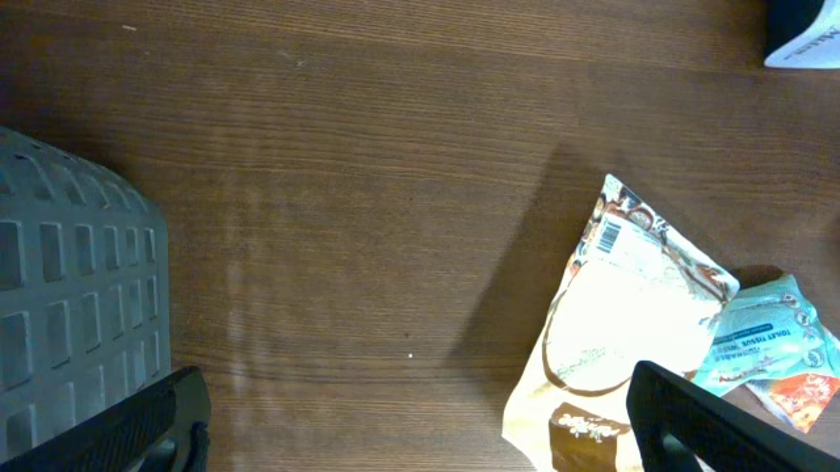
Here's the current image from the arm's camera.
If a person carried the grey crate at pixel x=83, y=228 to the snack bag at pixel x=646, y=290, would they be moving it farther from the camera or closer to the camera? Farther
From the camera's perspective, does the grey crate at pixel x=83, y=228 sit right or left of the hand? Left
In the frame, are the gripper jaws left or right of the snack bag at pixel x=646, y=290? Left
